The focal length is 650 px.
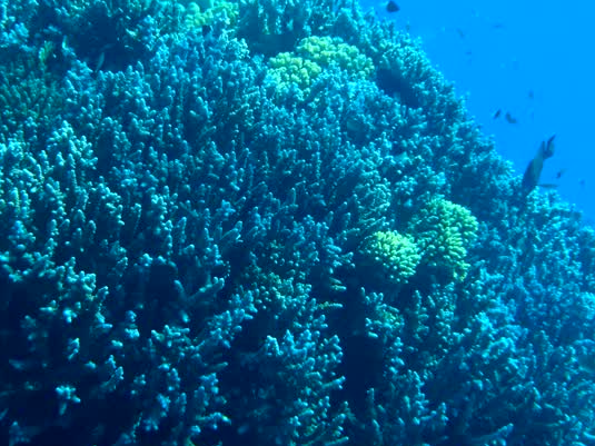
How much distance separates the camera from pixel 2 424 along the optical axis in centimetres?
300

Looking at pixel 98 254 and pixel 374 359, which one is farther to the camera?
pixel 374 359

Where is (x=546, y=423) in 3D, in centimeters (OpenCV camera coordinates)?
(180, 146, 482)

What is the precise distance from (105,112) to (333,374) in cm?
236

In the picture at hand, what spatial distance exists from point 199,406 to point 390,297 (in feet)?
5.78

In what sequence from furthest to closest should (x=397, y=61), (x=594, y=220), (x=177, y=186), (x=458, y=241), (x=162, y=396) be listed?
1. (x=594, y=220)
2. (x=397, y=61)
3. (x=458, y=241)
4. (x=177, y=186)
5. (x=162, y=396)

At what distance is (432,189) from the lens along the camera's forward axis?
5.45 meters

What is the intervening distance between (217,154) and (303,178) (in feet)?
2.25

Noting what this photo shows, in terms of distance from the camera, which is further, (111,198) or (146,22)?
(146,22)

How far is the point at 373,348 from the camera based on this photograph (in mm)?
4387

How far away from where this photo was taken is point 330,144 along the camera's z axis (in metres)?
4.89

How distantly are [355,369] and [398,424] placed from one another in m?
0.50

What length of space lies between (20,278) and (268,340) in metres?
1.32

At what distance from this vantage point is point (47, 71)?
4.79 m

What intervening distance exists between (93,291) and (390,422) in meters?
2.05

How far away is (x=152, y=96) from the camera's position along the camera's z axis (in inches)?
182

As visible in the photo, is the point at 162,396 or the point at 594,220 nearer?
the point at 162,396

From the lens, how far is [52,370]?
121 inches

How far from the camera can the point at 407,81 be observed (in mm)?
7422

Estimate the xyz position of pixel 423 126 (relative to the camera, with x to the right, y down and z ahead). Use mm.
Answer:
(1246, -969, 6649)

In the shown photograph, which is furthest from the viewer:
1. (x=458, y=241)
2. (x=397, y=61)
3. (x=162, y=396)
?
(x=397, y=61)

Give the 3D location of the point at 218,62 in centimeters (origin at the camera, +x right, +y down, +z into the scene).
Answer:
(-67, -133, 539)

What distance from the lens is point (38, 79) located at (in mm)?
4491
